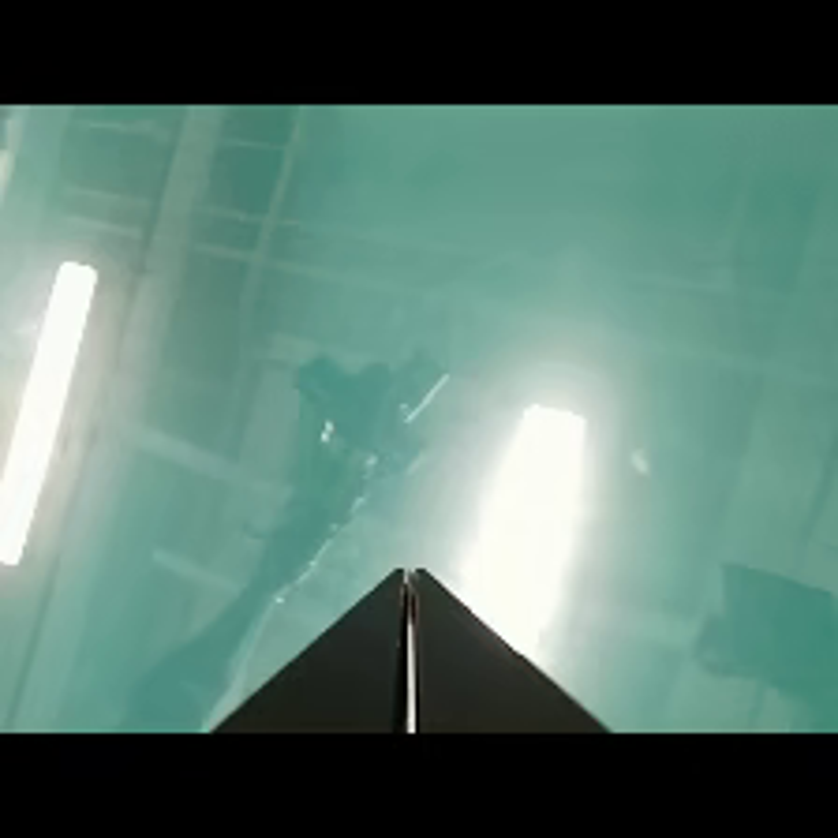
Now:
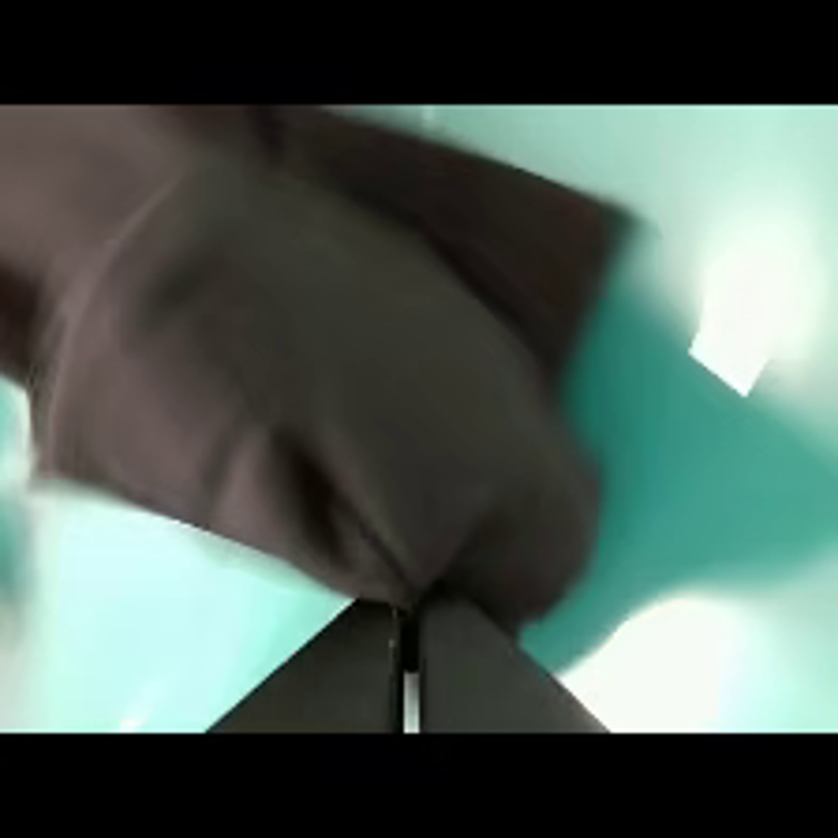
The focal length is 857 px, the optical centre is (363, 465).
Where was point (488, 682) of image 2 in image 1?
on the gripper
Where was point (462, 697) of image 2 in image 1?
on the gripper
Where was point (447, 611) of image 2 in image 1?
on the gripper
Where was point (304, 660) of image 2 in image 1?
on the gripper
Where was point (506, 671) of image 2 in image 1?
on the gripper
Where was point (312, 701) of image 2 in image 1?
on the gripper
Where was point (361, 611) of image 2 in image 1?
on the gripper
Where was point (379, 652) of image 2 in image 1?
on the gripper
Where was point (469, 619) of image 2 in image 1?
on the gripper
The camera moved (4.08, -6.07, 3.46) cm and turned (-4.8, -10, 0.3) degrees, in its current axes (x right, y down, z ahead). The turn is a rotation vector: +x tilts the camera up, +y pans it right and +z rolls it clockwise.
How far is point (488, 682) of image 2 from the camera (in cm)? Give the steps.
Same point in image 1: it moves with the camera, so can't triangulate
Depth by eye ≈ 11.7 cm
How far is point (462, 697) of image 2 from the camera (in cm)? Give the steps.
Same point in image 1: it moves with the camera, so can't triangulate
Depth by eye ≈ 11.4 cm
